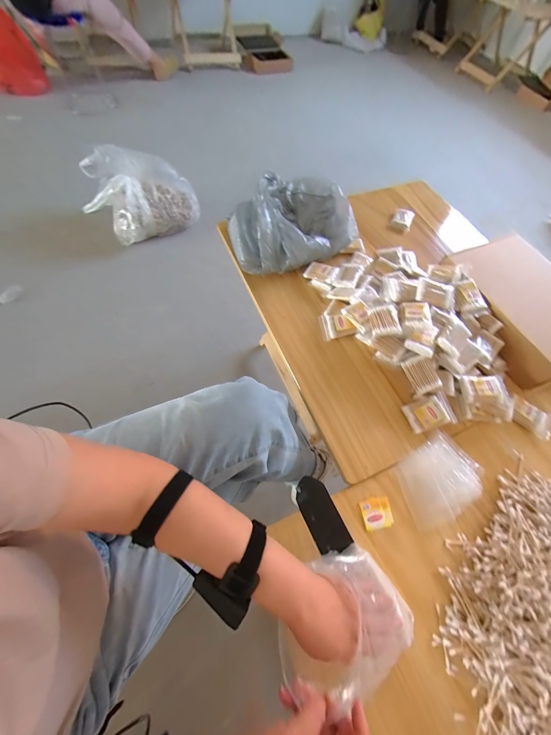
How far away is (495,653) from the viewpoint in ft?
1.292

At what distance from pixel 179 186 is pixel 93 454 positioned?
153.2cm

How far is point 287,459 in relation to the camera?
0.506 m

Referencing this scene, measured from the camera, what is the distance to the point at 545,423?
0.564m

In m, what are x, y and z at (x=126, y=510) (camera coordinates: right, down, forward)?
(-0.146, 0.140, 0.271)

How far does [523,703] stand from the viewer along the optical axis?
0.378 metres

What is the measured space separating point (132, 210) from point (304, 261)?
1046 millimetres

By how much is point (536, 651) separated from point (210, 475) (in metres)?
0.525

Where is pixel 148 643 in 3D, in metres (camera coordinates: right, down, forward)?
(-0.172, 0.373, 0.375)

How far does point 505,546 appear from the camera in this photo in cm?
44.8

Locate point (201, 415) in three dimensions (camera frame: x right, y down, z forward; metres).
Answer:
(-0.112, 0.073, 0.419)

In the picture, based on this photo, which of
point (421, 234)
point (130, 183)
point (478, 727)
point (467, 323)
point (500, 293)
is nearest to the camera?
point (478, 727)

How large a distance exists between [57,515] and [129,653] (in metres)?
0.268

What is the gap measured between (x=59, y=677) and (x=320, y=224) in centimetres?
88.4

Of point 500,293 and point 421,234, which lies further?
point 421,234

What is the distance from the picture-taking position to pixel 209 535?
0.298 meters

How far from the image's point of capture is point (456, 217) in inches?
39.43

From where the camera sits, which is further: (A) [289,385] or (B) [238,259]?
(A) [289,385]

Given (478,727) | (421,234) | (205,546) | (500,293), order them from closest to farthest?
1. (205,546)
2. (478,727)
3. (500,293)
4. (421,234)

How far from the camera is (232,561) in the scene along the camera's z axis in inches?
11.71

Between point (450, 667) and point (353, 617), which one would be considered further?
point (450, 667)

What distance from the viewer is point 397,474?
0.525 metres

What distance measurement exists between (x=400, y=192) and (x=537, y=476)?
0.907 m
